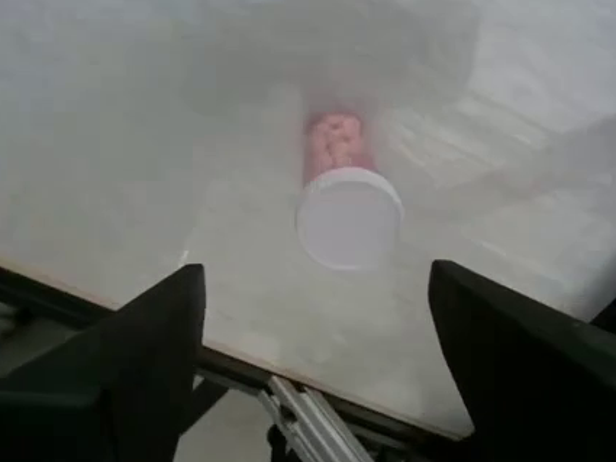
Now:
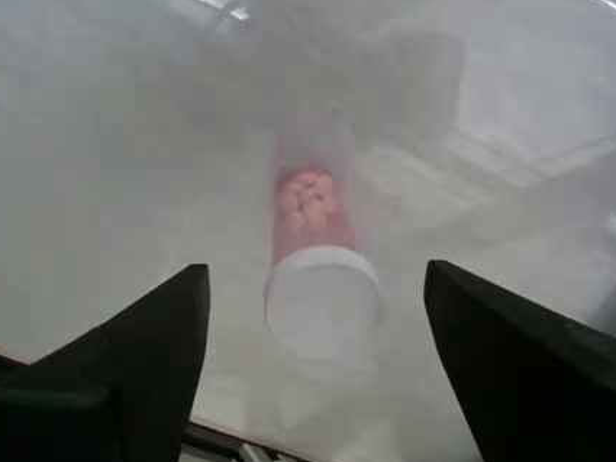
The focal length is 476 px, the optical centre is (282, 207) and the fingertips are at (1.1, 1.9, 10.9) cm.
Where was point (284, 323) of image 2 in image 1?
[313, 235]
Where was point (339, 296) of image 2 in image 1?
[363, 213]
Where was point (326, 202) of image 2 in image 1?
[353, 143]
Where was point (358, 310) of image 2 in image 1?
[381, 225]
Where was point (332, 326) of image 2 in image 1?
[358, 238]
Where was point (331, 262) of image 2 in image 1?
[355, 180]
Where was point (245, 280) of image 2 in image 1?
[276, 217]
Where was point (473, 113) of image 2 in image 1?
[492, 75]
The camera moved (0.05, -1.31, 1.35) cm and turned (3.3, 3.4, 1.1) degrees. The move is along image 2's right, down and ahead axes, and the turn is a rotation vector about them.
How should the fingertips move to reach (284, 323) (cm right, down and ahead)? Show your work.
In image 1: (313, 235)
Lens distortion: small
With the camera's turn undone = (313, 235) rotated by (-3.3, -3.4, -1.1) degrees = (286, 262)
Shift in y = 262 - 323 = -61 px
Pixels from centre = 262 - 207 = 55 px
Depth = (focal length × move down - pixels from centre × move ahead) / shift = (476 × (-1.31) - 55 × 1.35) / (-61) = (-623.56 - 74.25) / (-61) = -697.81 / (-61) = 11.4 cm
Right of the camera = (x - centre x) × depth / focal length = (284 - 282) × 11.4 / 476 = 0.0 cm
Down from the camera = (y - centre y) × depth / focal length = (323 - 207) × 11.4 / 476 = 2.8 cm
Offset = (right, down, depth) - fingertips = (0.0, 2.8, 11.4) - (1.1, 1.9, 10.9) = (-1.1, 0.9, 0.5) cm
Between the fingers? maybe
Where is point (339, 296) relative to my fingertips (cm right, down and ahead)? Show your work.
In image 1: (363, 213)
Lens distortion: small
With the camera's turn undone = (363, 213) rotated by (-3.3, -3.4, -1.1) degrees = (335, 239)
Shift in y = 239 - 296 = -57 px
Pixels from centre = 239 - 207 = 32 px
Depth = (focal length × move down - pixels from centre × move ahead) / shift = (476 × (-1.31) - 32 × 1.35) / (-57) = (-623.56 - 43.2) / (-57) = -666.76 / (-57) = 11.7 cm
Right of the camera = (x - centre x) × depth / focal length = (339 - 282) × 11.7 / 476 = 1.4 cm
Down from the camera = (y - centre y) × depth / focal length = (296 - 207) × 11.7 / 476 = 2.2 cm
Offset = (right, down, depth) - fingertips = (1.4, 2.2, 11.7) - (1.1, 1.9, 10.9) = (0.3, 0.3, 0.8) cm
Between the fingers? maybe
